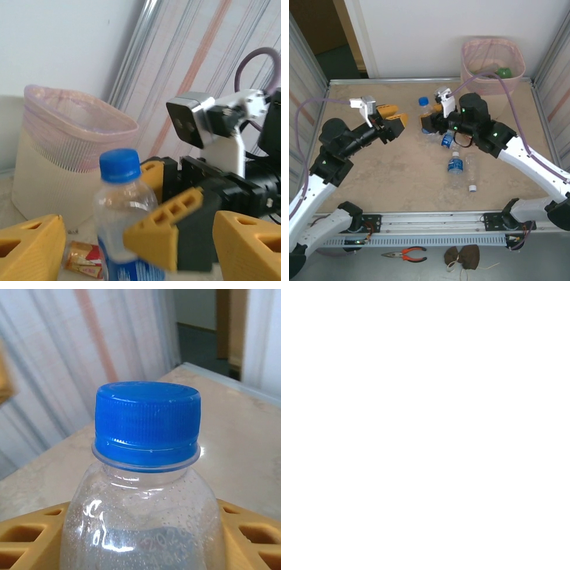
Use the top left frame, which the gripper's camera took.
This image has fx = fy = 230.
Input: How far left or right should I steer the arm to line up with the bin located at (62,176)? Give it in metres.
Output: left 0.157
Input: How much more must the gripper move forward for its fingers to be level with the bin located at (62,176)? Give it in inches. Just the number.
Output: 12.9
